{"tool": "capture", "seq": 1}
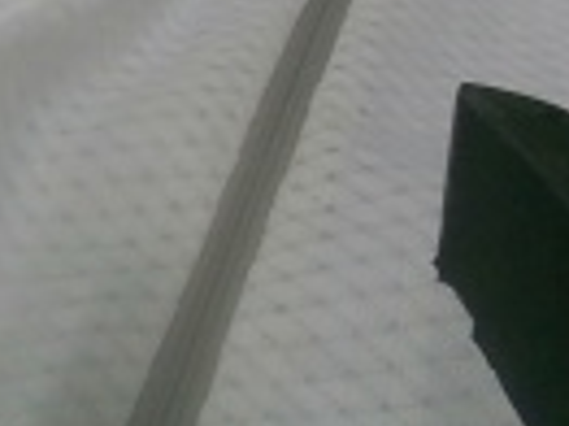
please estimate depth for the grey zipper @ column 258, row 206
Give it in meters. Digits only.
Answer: 0.187
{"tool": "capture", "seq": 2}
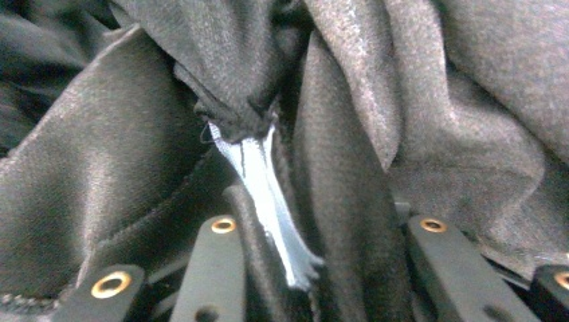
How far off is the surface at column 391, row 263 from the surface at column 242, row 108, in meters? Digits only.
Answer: 0.053
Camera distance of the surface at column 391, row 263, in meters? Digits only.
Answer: 0.067
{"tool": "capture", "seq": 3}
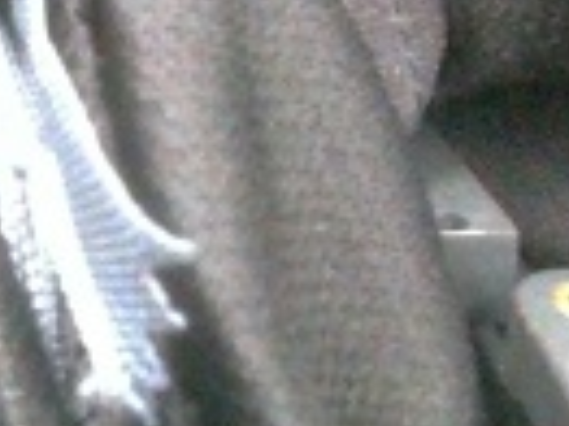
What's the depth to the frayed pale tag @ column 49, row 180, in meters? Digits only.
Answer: 0.074
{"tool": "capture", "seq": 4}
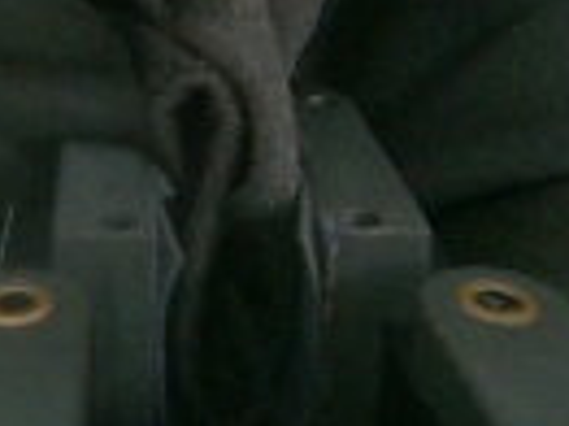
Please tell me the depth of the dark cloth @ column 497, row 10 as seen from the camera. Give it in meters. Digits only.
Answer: 0.104
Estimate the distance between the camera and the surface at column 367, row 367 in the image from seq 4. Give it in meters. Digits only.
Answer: 0.079
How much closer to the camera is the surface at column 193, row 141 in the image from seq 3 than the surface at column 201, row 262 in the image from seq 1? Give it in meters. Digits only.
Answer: 0.105
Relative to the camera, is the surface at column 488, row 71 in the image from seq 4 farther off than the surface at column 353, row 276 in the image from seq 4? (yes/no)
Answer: yes
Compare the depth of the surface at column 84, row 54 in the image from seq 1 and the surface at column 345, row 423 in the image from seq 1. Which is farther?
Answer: surface at column 84, row 54 in the image from seq 1
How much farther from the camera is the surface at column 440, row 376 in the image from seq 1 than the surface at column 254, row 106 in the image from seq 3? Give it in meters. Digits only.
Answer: 0.102
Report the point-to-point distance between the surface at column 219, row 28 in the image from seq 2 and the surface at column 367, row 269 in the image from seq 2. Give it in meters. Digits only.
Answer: 0.071
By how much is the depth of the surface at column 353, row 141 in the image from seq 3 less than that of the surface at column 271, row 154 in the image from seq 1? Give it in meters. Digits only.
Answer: 0.119
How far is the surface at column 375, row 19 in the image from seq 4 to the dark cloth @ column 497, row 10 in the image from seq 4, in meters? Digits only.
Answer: 0.013
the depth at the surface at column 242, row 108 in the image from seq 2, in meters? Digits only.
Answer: 0.077
